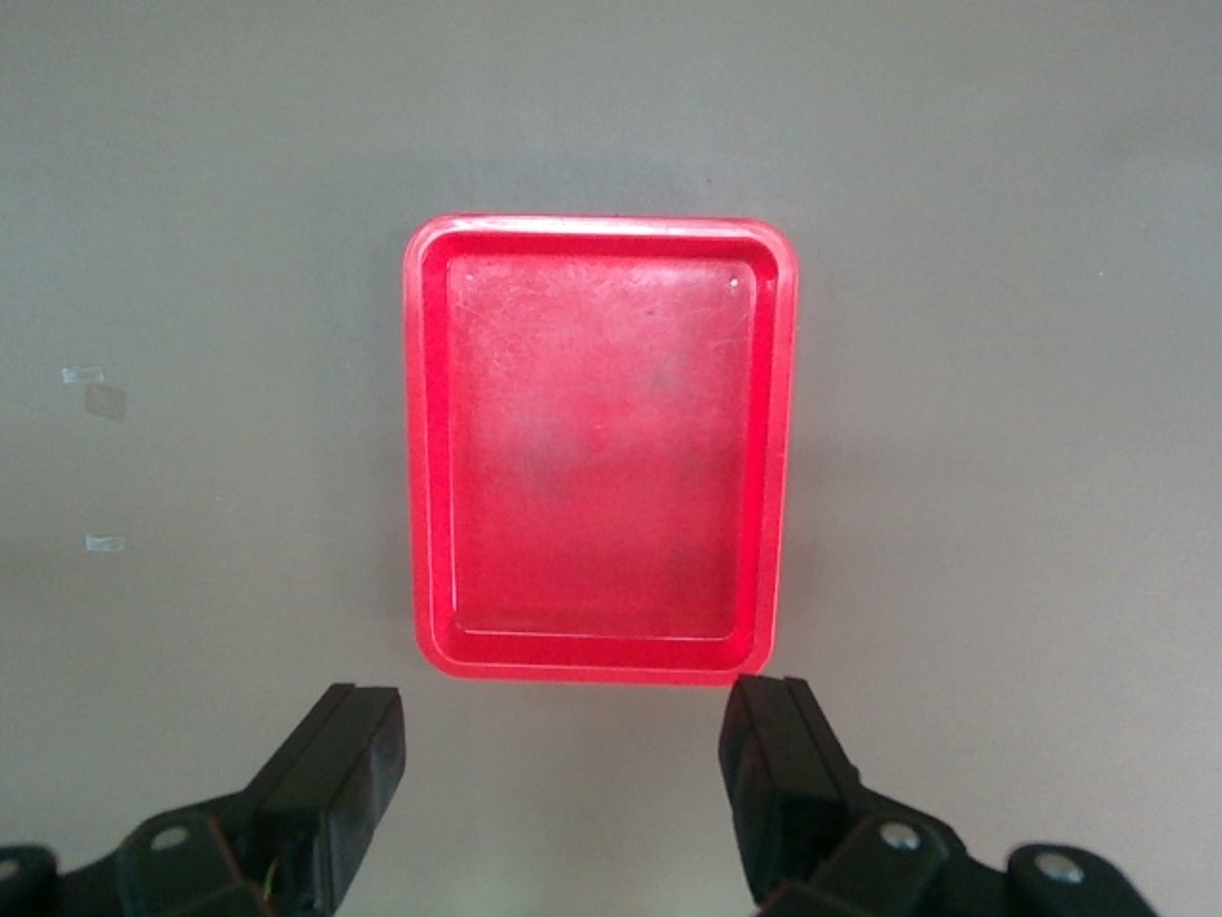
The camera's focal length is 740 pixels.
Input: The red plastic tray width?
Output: 26.3 cm
